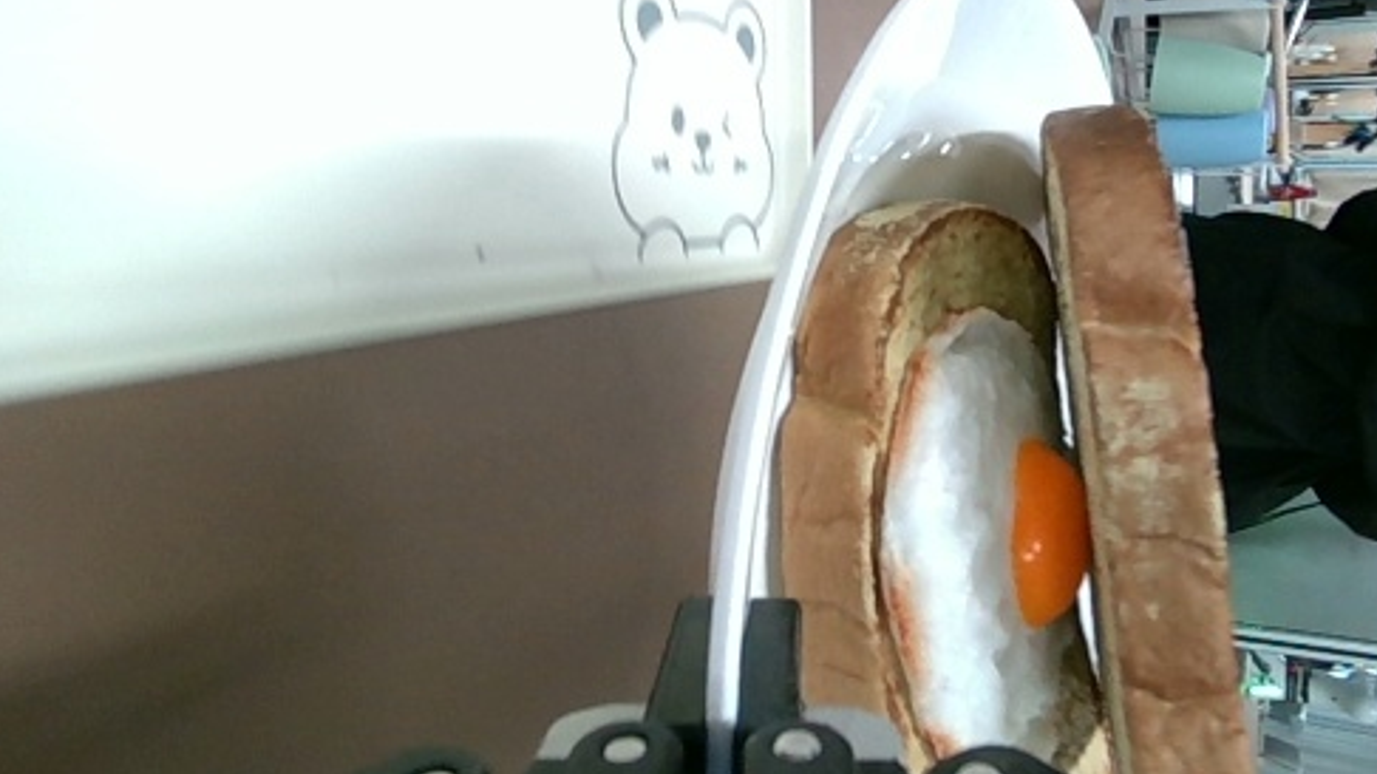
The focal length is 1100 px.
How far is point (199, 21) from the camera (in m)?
0.228
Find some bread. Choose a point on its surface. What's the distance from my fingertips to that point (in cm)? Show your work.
Where the fingertips would meet: pixel (736, 662), depth ≈ 16.4 cm
Bread: pixel (1140, 389), depth ≈ 18.0 cm
Forward = object depth - fingertip depth = 18.0 - 16.4 = 1.6 cm
Right of the fingertips ≈ 6.5 cm
Down from the fingertips ≈ -3.9 cm
Straight-line distance = sqrt(forward^2 + right^2 + down^2) = sqrt(1.6^2 + 6.5^2 + (-3.9)^2) = 7.7 cm
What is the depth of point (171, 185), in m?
0.222
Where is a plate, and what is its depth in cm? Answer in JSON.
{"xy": [987, 49], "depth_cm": 22.8}
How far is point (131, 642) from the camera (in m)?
0.218
